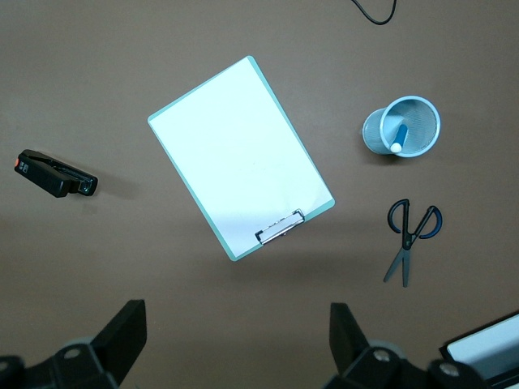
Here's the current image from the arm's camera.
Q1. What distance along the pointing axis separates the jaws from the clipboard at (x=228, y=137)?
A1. 42.0 cm.

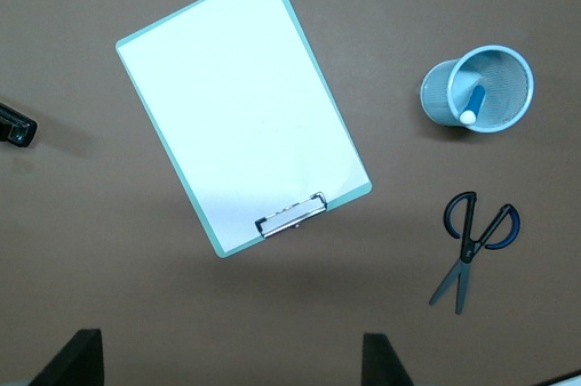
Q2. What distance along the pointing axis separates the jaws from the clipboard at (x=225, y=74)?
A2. 41.4 cm.

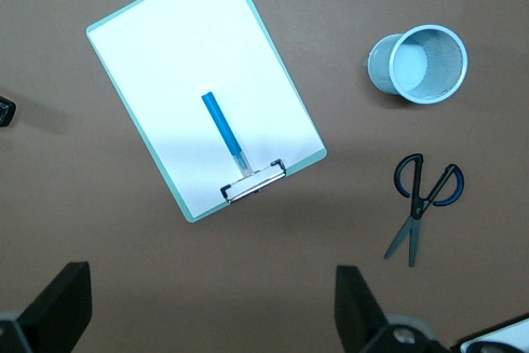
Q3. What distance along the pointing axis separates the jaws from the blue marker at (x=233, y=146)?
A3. 41.0 cm.

